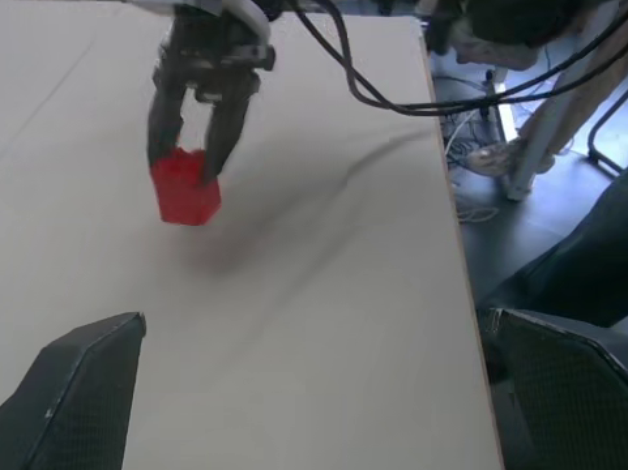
From the image, the width of the red cube is estimated at 4.0 cm.
The scene depth at the red cube is 32.9 cm.
